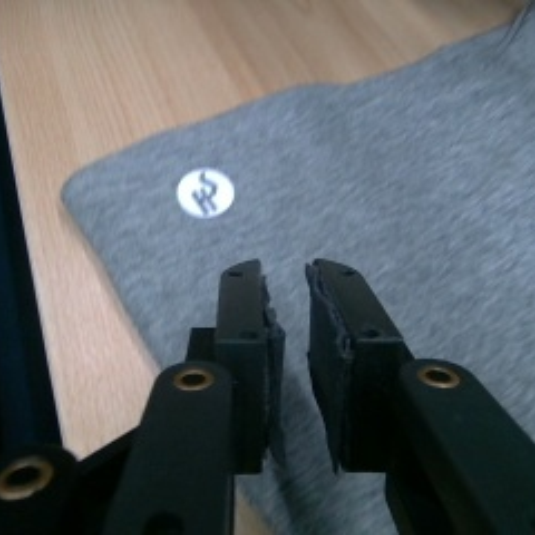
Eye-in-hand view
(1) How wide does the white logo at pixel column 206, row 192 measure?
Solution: That'd be about 2.4 cm.
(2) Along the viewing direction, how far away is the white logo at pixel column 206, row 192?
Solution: About 20.4 cm from the camera.
